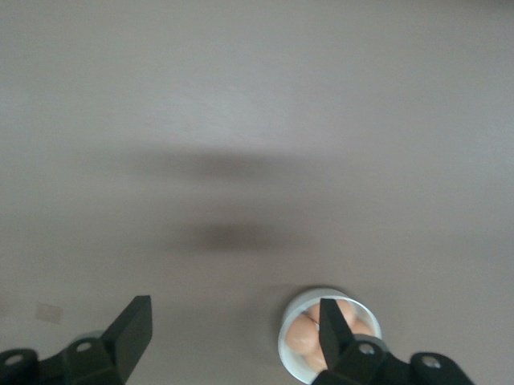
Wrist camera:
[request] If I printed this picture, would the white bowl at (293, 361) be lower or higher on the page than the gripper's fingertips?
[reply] The white bowl at (293, 361) is lower in the picture.
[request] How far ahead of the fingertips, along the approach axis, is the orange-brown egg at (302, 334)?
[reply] The orange-brown egg at (302, 334): 17.8 cm.
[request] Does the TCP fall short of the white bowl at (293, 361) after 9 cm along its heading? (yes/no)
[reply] Yes
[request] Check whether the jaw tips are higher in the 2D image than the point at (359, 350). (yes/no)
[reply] Yes.
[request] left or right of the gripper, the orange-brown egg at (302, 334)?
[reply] Right for the orange-brown egg at (302, 334).
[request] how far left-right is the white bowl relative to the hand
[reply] 5.4 cm right, more or less.
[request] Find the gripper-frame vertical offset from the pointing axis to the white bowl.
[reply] Should be 16.7 cm down.
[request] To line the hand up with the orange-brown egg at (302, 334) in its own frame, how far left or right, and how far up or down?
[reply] It's 6.2 cm right and 12.4 cm down in the gripper's frame.
